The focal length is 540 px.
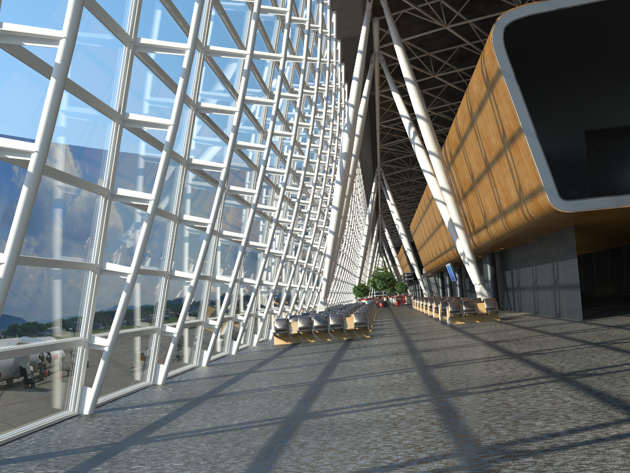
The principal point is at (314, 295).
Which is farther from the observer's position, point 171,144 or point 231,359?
point 231,359

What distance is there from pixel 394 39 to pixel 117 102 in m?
18.5

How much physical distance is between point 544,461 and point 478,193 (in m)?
18.0

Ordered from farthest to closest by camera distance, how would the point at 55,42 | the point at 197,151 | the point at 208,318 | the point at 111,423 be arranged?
1. the point at 208,318
2. the point at 197,151
3. the point at 111,423
4. the point at 55,42

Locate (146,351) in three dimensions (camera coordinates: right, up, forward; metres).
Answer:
(-3.25, -1.08, 10.47)

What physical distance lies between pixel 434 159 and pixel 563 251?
7.88 meters

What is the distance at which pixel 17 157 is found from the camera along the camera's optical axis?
5.33 m

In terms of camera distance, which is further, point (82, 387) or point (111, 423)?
point (82, 387)

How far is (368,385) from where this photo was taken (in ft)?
27.7

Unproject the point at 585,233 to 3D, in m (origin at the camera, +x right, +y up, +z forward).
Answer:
(10.45, 2.38, 20.97)

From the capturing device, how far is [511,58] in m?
16.6

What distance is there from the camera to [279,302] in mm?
23306

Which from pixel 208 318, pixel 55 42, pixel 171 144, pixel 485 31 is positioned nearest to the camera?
pixel 55 42

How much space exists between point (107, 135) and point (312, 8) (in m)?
15.3

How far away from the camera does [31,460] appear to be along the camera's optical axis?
560cm

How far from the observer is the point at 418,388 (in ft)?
25.4

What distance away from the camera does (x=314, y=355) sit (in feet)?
44.9

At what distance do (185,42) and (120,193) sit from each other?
12.1 ft

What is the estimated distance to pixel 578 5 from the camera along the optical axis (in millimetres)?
13805

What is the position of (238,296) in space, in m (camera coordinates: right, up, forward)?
(-2.33, -0.03, 16.52)

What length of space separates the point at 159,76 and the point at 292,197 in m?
13.5

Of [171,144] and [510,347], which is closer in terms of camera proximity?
[171,144]

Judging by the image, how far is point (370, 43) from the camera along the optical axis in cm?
2852
